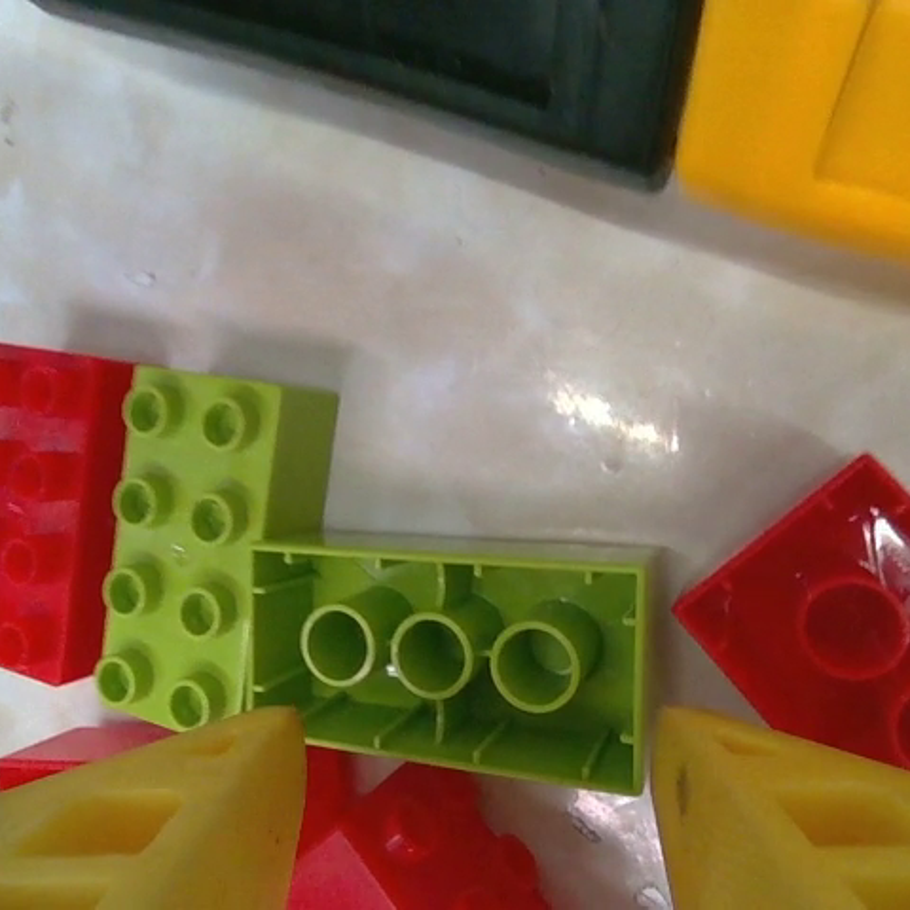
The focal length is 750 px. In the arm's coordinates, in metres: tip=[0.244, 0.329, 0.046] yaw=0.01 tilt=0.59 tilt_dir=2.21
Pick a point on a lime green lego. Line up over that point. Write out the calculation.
Lime green lego: pixel (493, 658)
Where the gripper would land: (517, 709)
Offset right in the picture: about -0.003 m
Offset up in the picture: about 0.007 m
Picture right, in the arm's axes = (cos(yaw), sin(yaw)) = (cos(0.01), sin(0.01)) = (1.000, 0.010)
Picture up, in the arm's axes = (-sin(yaw), cos(yaw)) = (-0.010, 1.000)
Move = offset right * picture right + offset up * picture up = -0.003 * (1.000, 0.010) + 0.007 * (-0.010, 1.000) = (-0.003, 0.007) m
Goal = tip + move = (0.244, 0.329) + (-0.003, 0.007) = (0.241, 0.336) m
Distance to move = sqrt((-0.003)^2 + 0.007^2) = 0.008 m
Lined up already (within 0.02 m)? 0.008 < 0.02, so yes
